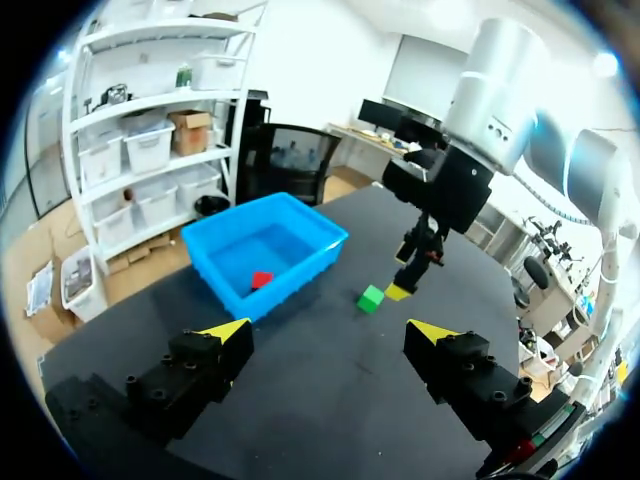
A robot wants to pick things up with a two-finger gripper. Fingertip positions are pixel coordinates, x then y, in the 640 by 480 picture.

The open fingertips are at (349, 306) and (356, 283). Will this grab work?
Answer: No

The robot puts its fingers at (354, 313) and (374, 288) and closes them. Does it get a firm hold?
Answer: Yes

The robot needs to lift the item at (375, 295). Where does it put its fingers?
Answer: [[356, 293], [381, 310]]

